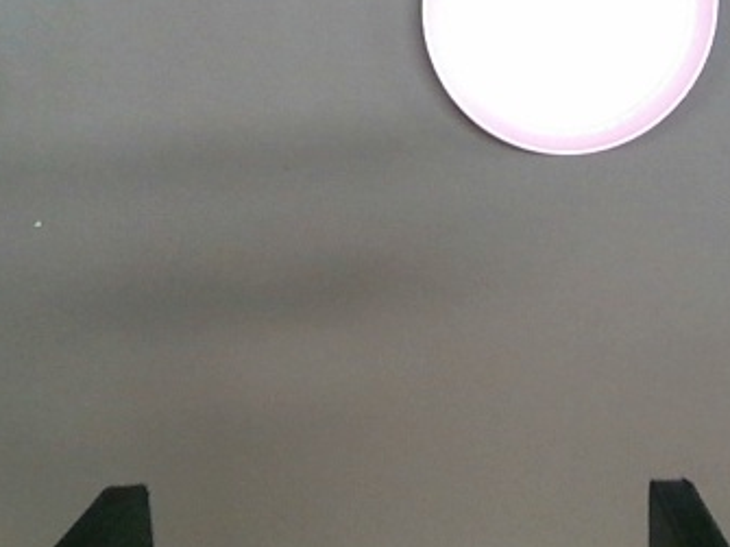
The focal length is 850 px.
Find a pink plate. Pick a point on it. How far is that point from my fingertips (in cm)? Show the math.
Where the fingertips would meet: at (400, 495), depth ≈ 16.4 cm
Pink plate: at (567, 7), depth ≈ 57.2 cm
Ahead = object depth − fingertip depth = 57.2 − 16.4 = 40.8 cm
Right of the fingertips ≈ 8.6 cm
Down from the fingertips ≈ -18.3 cm
Straight-line distance = √(ahead² + right² + down²) = √(40.8² + 8.6² + (-18.3)²) = 45.5 cm
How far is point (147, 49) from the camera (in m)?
0.591
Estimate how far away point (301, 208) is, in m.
0.613
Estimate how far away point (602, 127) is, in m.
0.584
